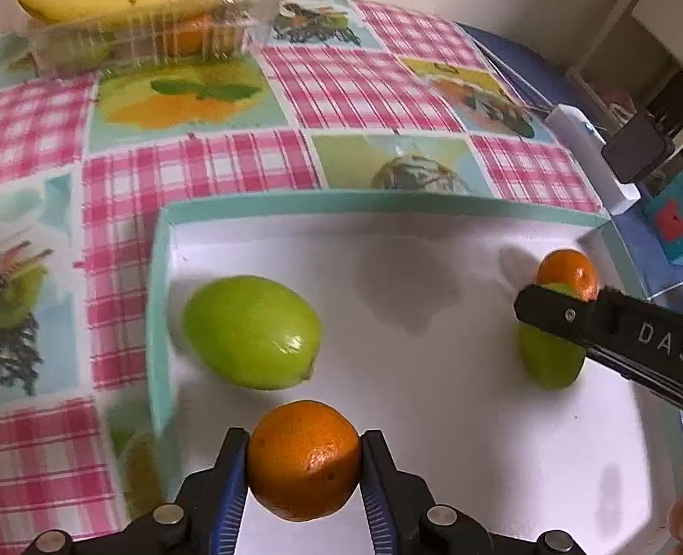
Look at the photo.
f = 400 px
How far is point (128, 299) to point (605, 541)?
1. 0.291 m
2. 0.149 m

1. 0.291 m

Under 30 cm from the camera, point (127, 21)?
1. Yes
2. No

1. Yes

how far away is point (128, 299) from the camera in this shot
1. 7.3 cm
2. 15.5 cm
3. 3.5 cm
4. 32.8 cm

2. 15.5 cm

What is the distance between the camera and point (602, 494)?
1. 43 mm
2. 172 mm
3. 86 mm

2. 172 mm

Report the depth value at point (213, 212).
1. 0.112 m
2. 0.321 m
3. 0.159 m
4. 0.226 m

3. 0.159 m

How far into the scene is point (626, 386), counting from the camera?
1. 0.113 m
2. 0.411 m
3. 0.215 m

3. 0.215 m

